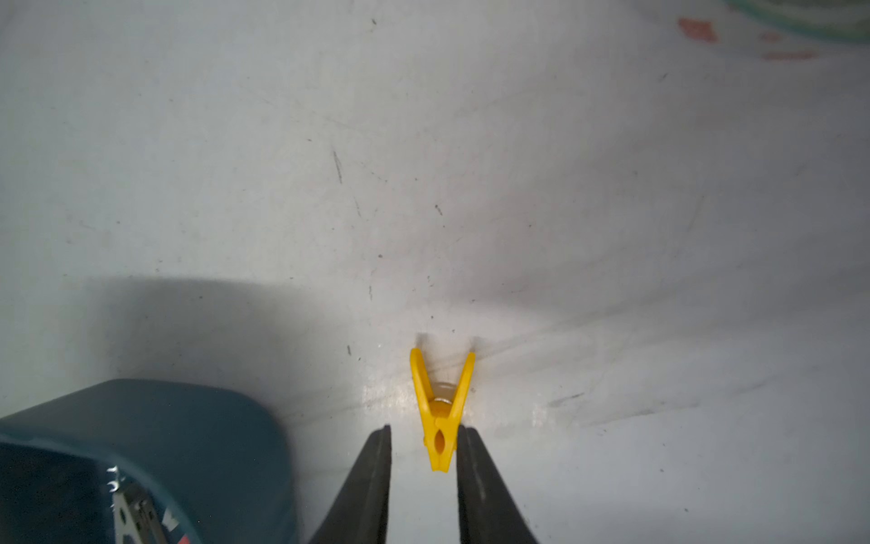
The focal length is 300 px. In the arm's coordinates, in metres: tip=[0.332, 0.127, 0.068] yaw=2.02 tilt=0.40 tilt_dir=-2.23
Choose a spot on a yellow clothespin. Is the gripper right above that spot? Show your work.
Yellow clothespin: pixel (441, 409)
Going straight down, the gripper lands at: (447, 372)
Error right in the picture ≈ -0.002 m
Error up in the picture ≈ -0.015 m
Picture right, in the arm's axes = (cos(yaw), sin(yaw)) = (cos(2.02), sin(2.02)) = (-0.434, 0.901)
Picture up, in the arm's axes = (-sin(yaw), cos(yaw)) = (-0.901, -0.434)
Move = error right × picture right + error up × picture up = -0.002 × (-0.434, 0.901) + (-0.015) × (-0.901, -0.434) = (0.014, 0.005) m
Goal = tip + move = (0.332, 0.127) + (0.014, 0.005) = (0.346, 0.132) m
Length of the move = √(0.014² + 0.005²) = 0.015 m
Lined up (within 0.02 m)? 0.015 < 0.02, so yes
